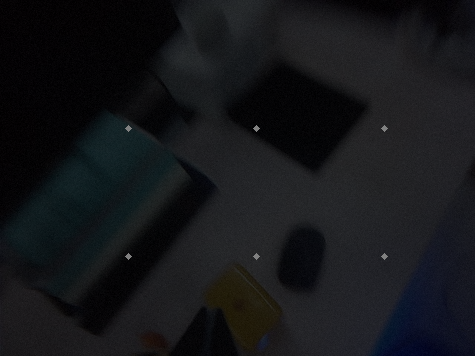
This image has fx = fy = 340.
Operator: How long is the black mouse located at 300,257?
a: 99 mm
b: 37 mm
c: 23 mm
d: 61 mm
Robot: a
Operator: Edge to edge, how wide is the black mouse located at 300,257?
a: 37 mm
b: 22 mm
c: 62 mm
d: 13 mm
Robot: c
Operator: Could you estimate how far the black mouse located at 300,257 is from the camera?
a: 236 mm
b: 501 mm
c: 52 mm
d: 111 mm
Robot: b
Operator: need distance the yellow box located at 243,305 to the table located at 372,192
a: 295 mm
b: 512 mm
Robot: a
